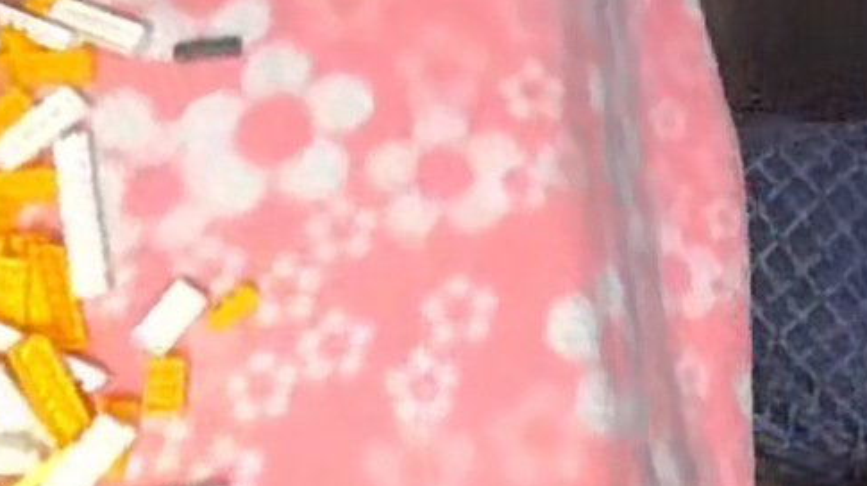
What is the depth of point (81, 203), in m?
0.285
